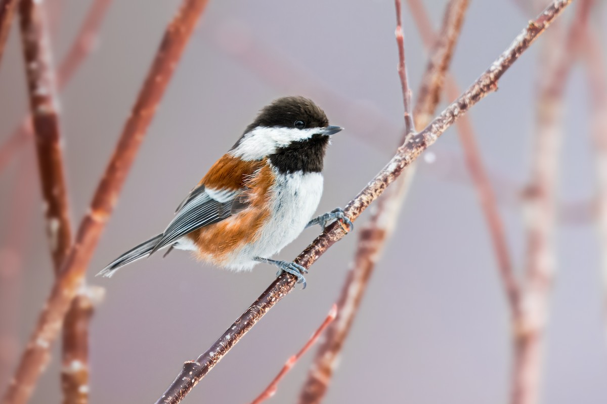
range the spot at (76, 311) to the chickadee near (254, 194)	0.085 meters
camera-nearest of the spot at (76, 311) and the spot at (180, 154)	the spot at (76, 311)
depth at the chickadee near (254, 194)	0.311 meters
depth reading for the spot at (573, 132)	0.402 meters
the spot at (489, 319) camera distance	0.395 meters
